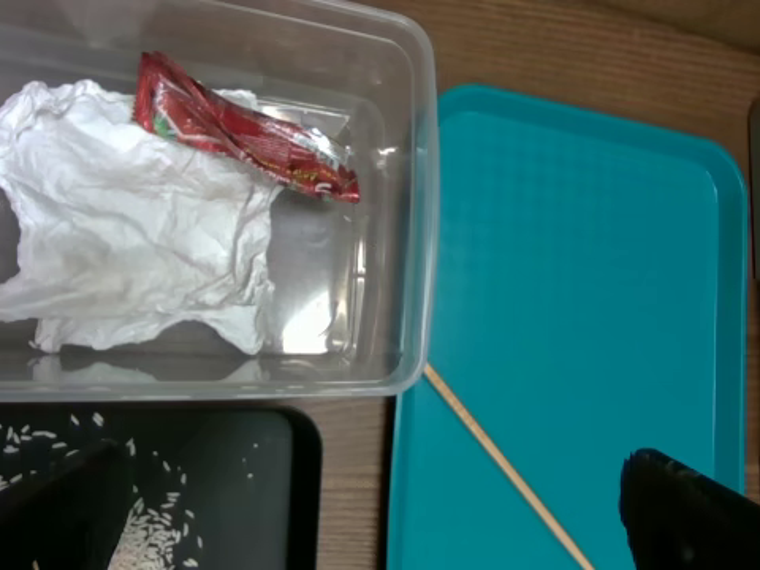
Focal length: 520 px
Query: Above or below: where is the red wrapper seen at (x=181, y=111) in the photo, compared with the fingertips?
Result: Above
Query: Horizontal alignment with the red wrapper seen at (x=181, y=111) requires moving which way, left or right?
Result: Left
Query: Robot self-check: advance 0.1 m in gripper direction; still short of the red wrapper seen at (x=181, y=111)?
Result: Yes
